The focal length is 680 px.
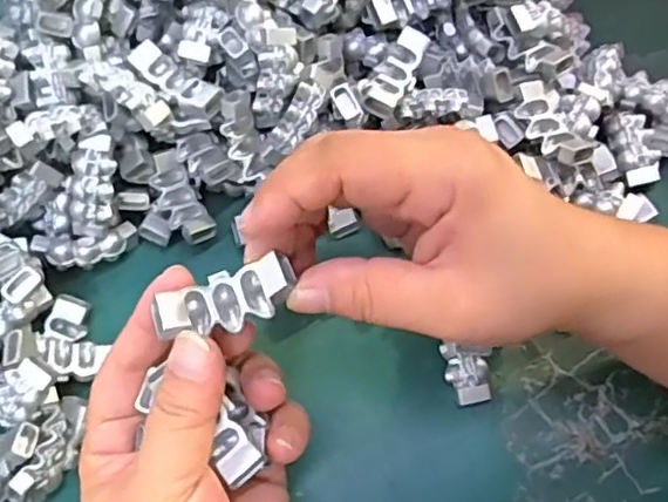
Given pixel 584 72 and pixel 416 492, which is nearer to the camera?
pixel 416 492

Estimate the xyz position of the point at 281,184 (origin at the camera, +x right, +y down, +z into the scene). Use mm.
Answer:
(-16, -20, 207)

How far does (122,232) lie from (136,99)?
0.219 ft

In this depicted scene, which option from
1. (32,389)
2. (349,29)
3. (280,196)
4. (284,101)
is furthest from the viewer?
(349,29)

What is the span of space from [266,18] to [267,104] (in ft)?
0.137

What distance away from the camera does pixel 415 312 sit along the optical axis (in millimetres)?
220

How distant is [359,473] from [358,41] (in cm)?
20.7

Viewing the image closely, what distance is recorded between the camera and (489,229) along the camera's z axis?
0.208 metres

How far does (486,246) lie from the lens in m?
0.210

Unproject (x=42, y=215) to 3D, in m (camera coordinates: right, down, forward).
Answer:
(-0.139, -0.017, 0.327)

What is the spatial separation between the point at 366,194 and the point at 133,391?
0.354 feet

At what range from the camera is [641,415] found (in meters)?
0.307

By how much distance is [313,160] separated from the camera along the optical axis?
0.203 m

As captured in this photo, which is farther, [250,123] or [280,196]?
[250,123]

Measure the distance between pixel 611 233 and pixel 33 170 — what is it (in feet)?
0.809

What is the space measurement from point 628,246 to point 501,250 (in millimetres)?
58

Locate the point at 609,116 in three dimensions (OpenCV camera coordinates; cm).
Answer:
(14.1, -6.8, 34.9)

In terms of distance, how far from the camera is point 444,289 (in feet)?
0.708

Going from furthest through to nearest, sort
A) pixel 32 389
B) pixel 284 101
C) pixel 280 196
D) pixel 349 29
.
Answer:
pixel 349 29
pixel 284 101
pixel 32 389
pixel 280 196

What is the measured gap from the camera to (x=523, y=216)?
211 millimetres

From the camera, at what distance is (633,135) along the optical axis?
336 mm

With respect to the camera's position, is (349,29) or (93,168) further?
(349,29)

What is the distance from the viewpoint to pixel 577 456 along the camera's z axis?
0.990 ft
